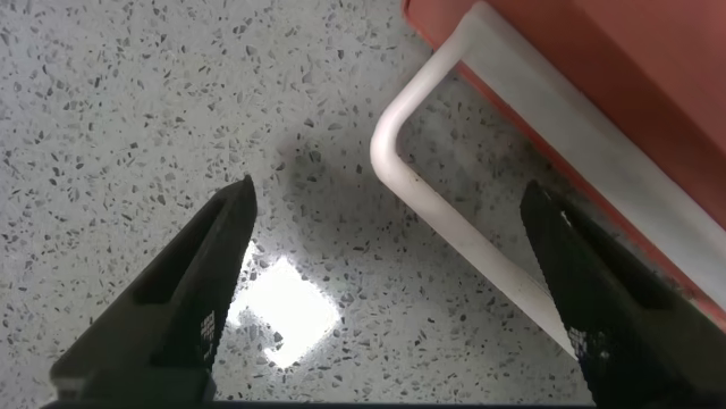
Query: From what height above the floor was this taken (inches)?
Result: 6.2 in
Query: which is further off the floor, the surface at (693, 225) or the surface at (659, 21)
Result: the surface at (659, 21)
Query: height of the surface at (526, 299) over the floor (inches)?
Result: 1.4 in
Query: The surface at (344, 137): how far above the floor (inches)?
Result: 0.0 in
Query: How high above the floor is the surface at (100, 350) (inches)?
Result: 3.7 in
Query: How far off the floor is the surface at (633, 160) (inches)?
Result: 2.2 in
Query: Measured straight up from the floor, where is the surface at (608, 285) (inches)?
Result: 3.1 in
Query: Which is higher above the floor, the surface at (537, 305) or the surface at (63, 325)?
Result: the surface at (537, 305)
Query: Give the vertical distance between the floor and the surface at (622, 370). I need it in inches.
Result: 3.4 in
